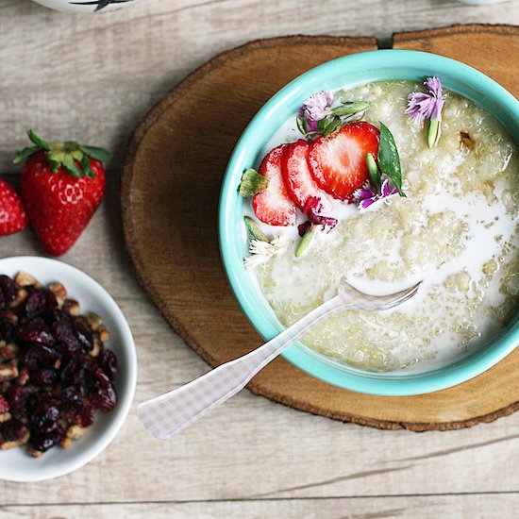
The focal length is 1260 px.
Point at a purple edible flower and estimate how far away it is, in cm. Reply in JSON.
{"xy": [426, 102], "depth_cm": 53.6}
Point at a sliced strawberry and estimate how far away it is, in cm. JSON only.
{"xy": [275, 192], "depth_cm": 53.9}
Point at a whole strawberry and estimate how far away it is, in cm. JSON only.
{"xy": [61, 189], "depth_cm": 57.6}
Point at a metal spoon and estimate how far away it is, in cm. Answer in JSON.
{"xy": [244, 367], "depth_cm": 52.5}
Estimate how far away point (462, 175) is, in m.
0.542
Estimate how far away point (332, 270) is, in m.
0.544
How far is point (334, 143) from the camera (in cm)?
53.6
